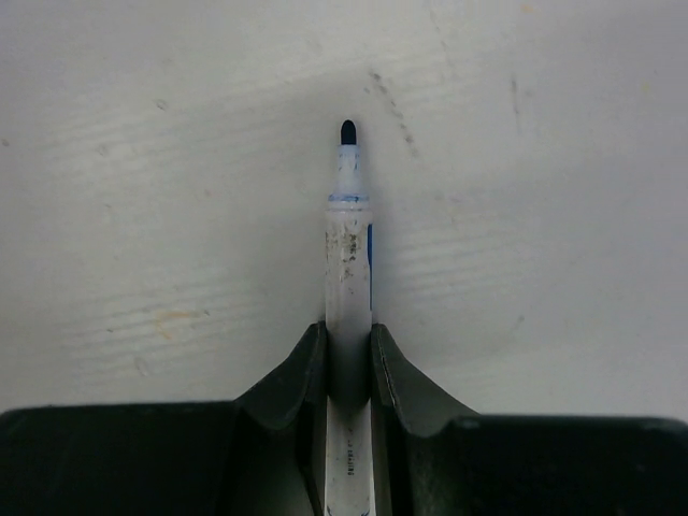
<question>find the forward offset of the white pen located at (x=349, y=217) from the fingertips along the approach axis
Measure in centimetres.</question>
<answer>about 1.2 centimetres</answer>
